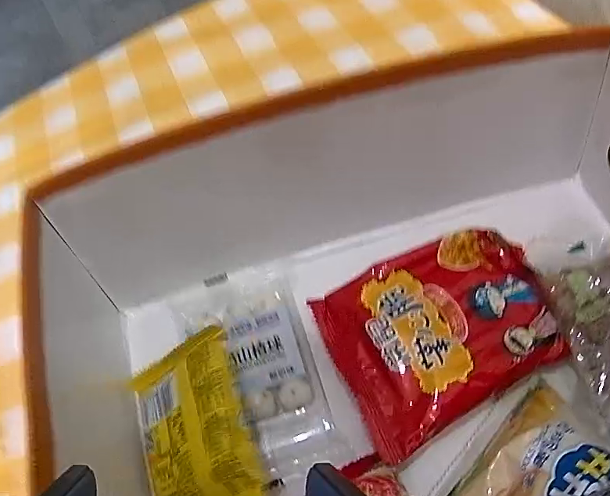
Input: If you measured from the camera, would the point at (x=439, y=133) or the yellow packet @ (x=195, y=430) be closer?
Output: The yellow packet @ (x=195, y=430).
Input: If you measured from the camera, would the white box @ (x=277, y=183) or the point at (x=181, y=95) be closer?
Output: The white box @ (x=277, y=183).
Input: If you measured from the camera, would the point at (x=565, y=271) or the point at (x=385, y=247) be closer?
Output: The point at (x=565, y=271).
